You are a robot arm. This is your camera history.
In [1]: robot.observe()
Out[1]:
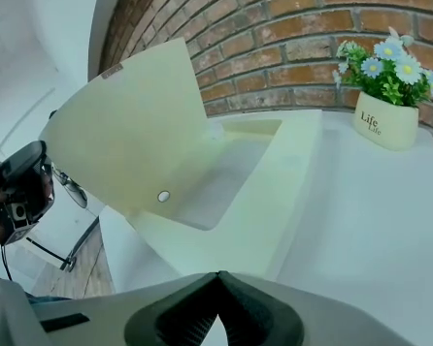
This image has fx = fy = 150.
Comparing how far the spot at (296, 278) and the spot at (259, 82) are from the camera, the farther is the spot at (259, 82).
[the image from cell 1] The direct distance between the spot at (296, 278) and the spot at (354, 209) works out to 11.2 centimetres.
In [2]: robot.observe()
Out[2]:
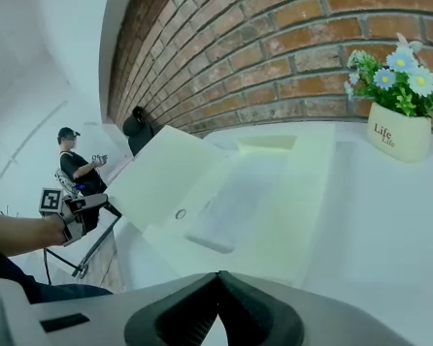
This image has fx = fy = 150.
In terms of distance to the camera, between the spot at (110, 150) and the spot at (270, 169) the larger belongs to the spot at (110, 150).
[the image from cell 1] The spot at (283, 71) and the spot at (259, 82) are 8.2 centimetres apart.
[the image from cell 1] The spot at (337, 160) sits 20.7 centimetres from the camera.
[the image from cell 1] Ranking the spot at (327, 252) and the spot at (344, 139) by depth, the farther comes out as the spot at (344, 139).
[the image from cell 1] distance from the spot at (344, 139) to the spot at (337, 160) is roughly 7.1 centimetres
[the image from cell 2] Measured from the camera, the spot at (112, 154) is 216.2 centimetres away.
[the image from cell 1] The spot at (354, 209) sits 13.9 centimetres from the camera.
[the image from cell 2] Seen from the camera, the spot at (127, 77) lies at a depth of 87.5 centimetres.
